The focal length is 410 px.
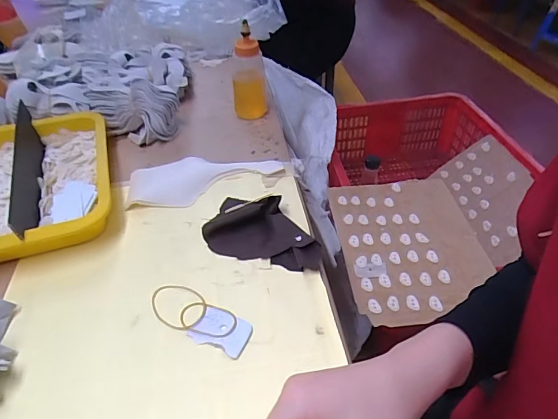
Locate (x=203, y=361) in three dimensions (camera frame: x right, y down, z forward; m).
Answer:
(-0.065, 0.131, 0.350)

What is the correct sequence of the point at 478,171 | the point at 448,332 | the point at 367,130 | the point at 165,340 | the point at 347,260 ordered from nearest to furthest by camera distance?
the point at 448,332
the point at 165,340
the point at 347,260
the point at 478,171
the point at 367,130

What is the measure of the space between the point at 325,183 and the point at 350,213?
115mm

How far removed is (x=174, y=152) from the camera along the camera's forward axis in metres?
0.588

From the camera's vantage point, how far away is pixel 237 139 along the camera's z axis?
607mm

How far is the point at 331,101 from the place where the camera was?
88.2cm

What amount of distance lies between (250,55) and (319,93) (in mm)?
311

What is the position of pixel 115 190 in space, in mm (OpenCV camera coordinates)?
(-208, -24, 517)

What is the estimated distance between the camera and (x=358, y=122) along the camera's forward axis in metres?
1.127

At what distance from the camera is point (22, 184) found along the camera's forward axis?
0.475 metres

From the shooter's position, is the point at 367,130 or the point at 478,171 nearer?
the point at 478,171

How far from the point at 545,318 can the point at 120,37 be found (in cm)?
92.2

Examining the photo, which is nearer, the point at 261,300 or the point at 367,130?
the point at 261,300

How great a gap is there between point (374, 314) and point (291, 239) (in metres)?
0.255

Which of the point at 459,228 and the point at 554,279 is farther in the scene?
the point at 459,228

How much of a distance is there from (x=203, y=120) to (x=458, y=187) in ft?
2.107

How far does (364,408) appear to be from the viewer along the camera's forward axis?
25.0 cm

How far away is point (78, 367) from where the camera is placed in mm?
347

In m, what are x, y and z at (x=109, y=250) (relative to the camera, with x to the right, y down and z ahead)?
(-0.185, 0.045, 0.445)

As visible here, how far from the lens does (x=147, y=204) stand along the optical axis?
490mm

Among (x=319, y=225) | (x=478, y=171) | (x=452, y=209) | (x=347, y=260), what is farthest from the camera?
(x=478, y=171)

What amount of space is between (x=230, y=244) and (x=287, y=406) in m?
0.219

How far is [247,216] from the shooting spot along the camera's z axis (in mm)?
457
